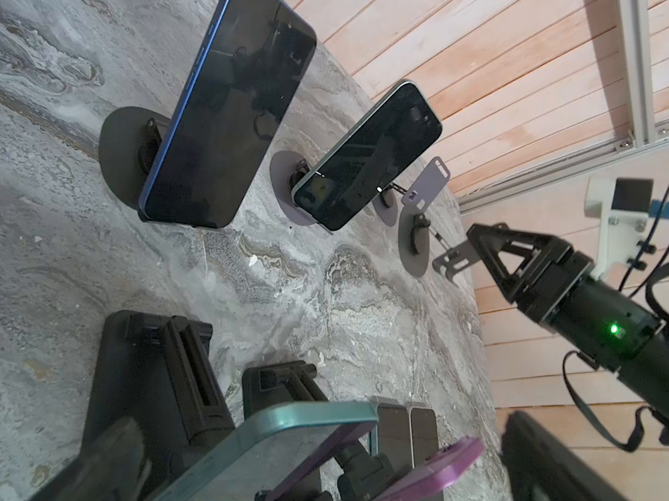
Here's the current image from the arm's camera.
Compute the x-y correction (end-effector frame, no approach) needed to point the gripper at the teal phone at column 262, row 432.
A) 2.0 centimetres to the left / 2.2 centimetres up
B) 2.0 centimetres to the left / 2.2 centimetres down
B) 2.0 centimetres to the left / 2.2 centimetres down
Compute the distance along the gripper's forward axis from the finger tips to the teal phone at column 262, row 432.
1.5 centimetres
